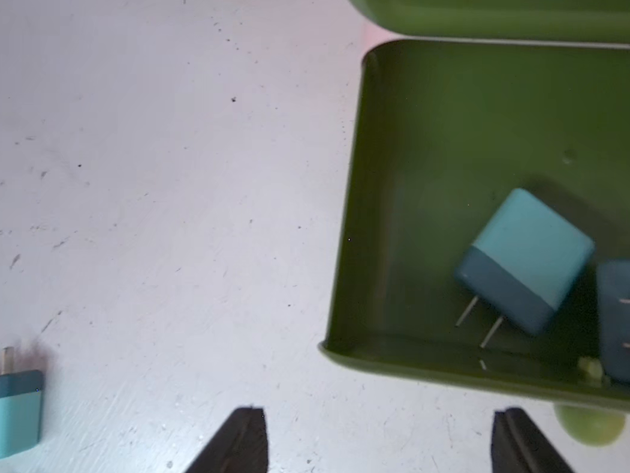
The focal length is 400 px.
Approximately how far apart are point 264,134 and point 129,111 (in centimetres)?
11.3

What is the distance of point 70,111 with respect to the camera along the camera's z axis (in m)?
0.357

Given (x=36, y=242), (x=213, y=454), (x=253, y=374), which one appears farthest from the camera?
(x=36, y=242)

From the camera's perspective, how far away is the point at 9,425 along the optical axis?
288mm

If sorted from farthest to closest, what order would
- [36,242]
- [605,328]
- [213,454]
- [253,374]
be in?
[36,242] > [253,374] > [605,328] > [213,454]

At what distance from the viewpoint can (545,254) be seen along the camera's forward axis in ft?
0.499

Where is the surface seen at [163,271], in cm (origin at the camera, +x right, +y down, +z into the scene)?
(-10.2, 2.1, 30.8)

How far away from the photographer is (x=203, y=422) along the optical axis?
27.9 cm

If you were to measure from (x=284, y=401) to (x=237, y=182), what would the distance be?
5.64 inches

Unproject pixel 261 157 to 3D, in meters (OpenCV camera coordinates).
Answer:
(-0.037, -0.055, 0.306)

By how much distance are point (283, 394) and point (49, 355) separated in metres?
0.165

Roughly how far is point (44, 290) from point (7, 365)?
0.159 feet

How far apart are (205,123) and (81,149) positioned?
0.100 meters

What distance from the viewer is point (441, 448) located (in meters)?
0.239

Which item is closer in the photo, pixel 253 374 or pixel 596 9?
pixel 596 9

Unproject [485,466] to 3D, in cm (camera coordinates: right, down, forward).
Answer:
(10.0, 12.5, 23.1)

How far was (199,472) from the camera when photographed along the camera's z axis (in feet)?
0.252

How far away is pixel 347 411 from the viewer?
0.257 metres

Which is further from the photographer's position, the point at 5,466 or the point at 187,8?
the point at 187,8

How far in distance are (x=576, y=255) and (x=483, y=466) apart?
144 millimetres

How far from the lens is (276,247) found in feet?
0.952

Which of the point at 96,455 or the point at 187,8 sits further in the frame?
the point at 187,8

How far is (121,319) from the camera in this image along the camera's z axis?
308 mm
